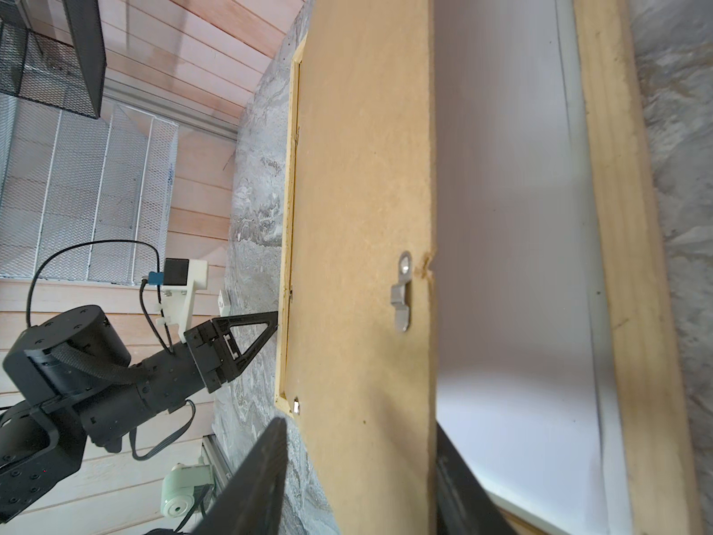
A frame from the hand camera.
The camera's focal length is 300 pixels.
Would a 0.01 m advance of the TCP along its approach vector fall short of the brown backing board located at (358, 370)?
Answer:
Yes.
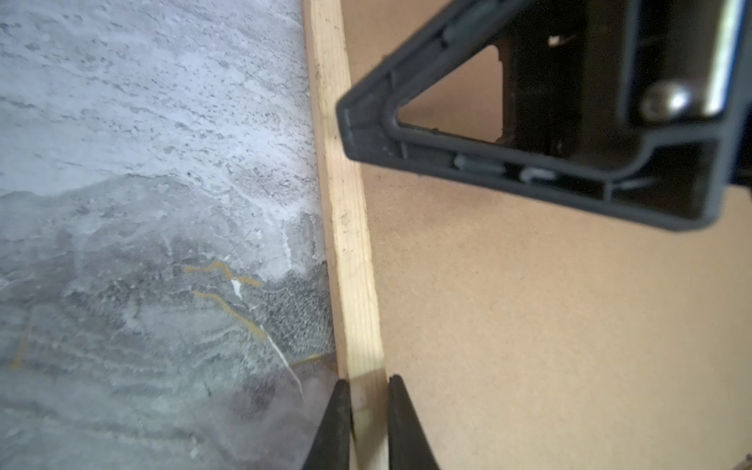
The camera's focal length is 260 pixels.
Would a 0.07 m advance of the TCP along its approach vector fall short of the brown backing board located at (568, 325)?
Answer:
No.
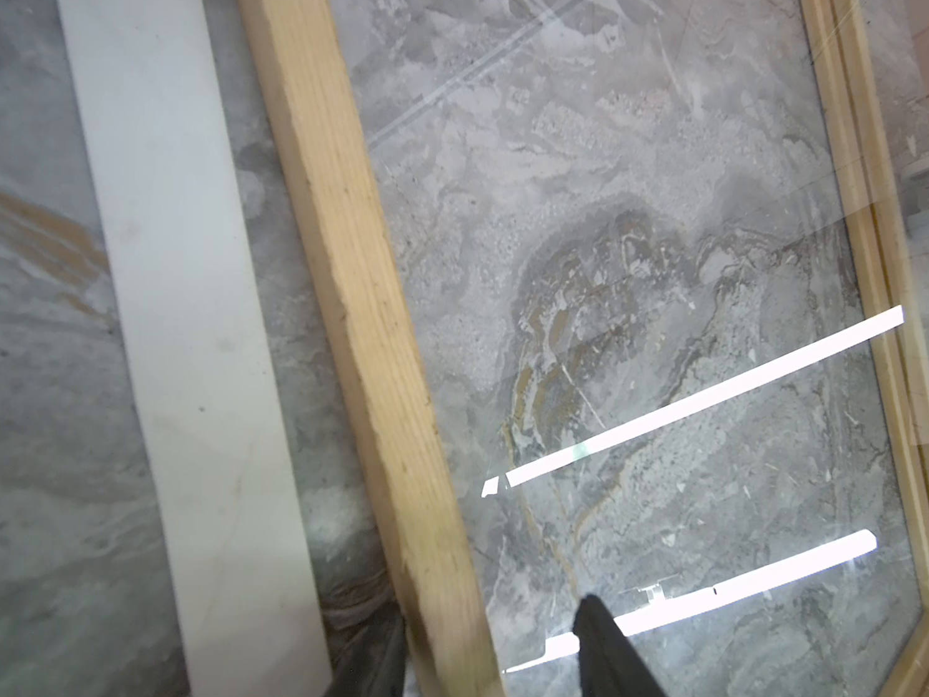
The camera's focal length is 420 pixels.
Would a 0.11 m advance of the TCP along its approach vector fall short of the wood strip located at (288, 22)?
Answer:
No.
